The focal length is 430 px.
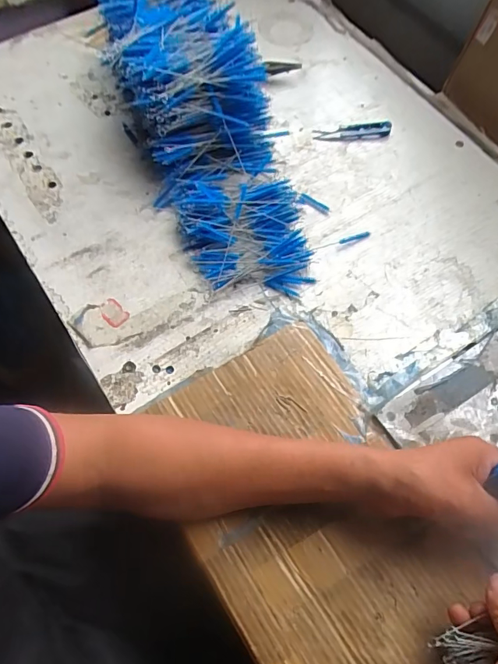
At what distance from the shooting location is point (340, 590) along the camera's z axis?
13.56 inches

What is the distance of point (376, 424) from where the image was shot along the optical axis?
417 mm

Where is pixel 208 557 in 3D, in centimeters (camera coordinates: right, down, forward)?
(-3.5, 20.6, 36.6)

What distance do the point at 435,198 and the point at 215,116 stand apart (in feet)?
0.955

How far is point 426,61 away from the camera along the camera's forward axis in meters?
0.907

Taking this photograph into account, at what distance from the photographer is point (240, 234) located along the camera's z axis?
1.727 feet

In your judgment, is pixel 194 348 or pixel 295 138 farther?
pixel 295 138

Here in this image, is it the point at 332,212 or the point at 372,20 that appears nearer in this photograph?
the point at 332,212

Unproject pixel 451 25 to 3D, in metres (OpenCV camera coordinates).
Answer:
(0.371, -0.538, 0.849)

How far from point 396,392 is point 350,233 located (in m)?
0.215

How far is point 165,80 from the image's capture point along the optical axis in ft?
1.769

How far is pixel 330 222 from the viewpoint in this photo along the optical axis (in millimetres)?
555

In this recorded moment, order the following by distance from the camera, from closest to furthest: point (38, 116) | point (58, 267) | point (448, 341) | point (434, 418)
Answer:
point (434, 418)
point (448, 341)
point (58, 267)
point (38, 116)

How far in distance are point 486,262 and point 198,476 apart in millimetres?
420

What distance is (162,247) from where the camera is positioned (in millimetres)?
550

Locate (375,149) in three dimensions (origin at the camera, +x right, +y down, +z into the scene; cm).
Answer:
(17.5, -23.7, 61.7)

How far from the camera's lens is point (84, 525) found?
1.493 ft

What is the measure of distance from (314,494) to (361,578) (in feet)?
0.299

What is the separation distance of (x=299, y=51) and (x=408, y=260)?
411 millimetres

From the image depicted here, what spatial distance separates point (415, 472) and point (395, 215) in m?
0.355

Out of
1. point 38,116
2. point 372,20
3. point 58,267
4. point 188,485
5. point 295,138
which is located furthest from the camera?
point 372,20

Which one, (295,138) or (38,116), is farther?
(38,116)

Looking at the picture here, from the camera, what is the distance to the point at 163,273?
0.529 meters
